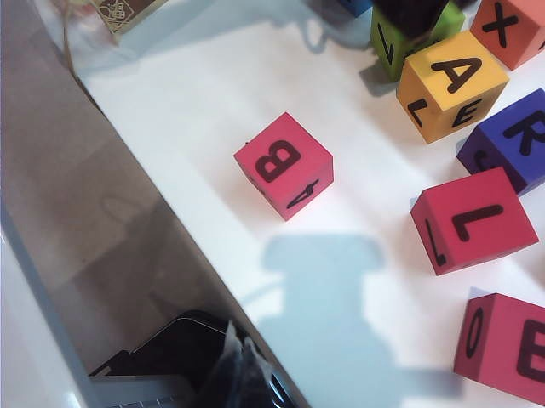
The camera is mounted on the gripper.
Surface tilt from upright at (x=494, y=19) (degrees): 1 deg
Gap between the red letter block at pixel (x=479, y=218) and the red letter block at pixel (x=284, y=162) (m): 0.061 m
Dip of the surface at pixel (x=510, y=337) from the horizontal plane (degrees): 1 deg
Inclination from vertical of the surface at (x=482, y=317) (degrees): 1 deg
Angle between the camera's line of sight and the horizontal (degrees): 70 deg
